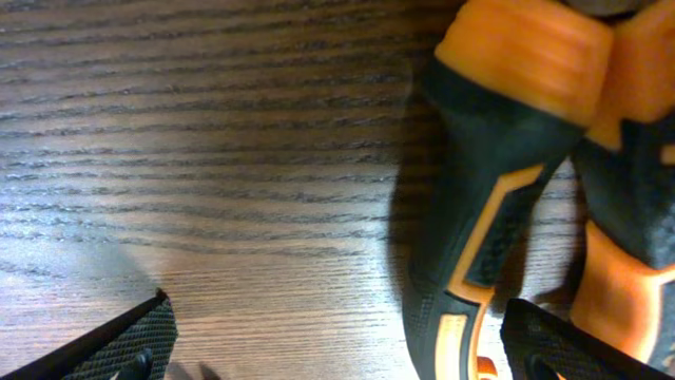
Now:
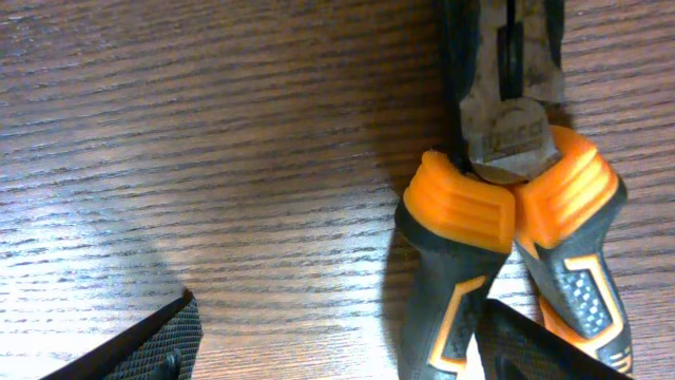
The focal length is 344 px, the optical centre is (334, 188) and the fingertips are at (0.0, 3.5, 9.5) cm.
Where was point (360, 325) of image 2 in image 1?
[360, 249]
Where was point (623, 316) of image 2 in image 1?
out of view
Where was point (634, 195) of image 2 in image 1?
out of view
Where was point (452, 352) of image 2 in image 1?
[480, 275]
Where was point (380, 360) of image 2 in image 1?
[381, 294]
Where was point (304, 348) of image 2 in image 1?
[291, 275]
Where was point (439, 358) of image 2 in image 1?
[460, 283]
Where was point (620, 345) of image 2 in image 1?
out of view
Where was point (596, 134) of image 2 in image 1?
out of view
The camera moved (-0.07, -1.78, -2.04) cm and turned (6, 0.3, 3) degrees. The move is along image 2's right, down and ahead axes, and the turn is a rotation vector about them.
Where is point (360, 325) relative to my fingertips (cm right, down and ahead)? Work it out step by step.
Same point in image 1: (360, 249)
Lens distortion: small
Corrected for the turn = (360, 249) rotated by (-6, -0.3, -3) degrees = (363, 286)
Disparity in y = 286 − 325 = -39 px
Pixels from centre = 286 − 188 = 98 px
Depth = (focal length × move down − pixels from centre × move ahead) ÷ disparity = (344 × (-1.78) − 98 × (-2.04)) ÷ (-39) = (-612.32 − (-199.92)) ÷ (-39) = -412.4 ÷ (-39) = 10.6 cm
Right of the camera = (x − centre x) × depth ÷ focal length = (360 − 334) × 10.6 ÷ 344 = 0.8 cm
Down from the camera = (y − centre y) × depth ÷ focal length = (325 − 188) × 10.6 ÷ 344 = 4.2 cm
From the fingertips = (right, down, depth) − fingertips = (0.8, 4.2, 10.6) − (0.0, 3.5, 9.5) = (0.8, 0.7, 1.1) cm
Between the fingers? maybe
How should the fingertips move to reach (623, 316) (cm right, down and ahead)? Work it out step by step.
Same point in image 1: out of view, so can't triangulate
Estimated depth ≈ 7.8 cm
Right of the camera = (x − centre x) × depth ÷ focal length = (623 − 334) × 7.8 ÷ 344 = 6.6 cm
Down from the camera = (y − centre y) × depth ÷ focal length = (316 − 188) × 7.8 ÷ 344 = 2.9 cm
From the fingertips = (right, down, depth) − fingertips = (6.6, 2.9, 7.8) − (0.0, 3.5, 9.5) = (6.6, -0.6, -1.7) cm
Between the fingers? no
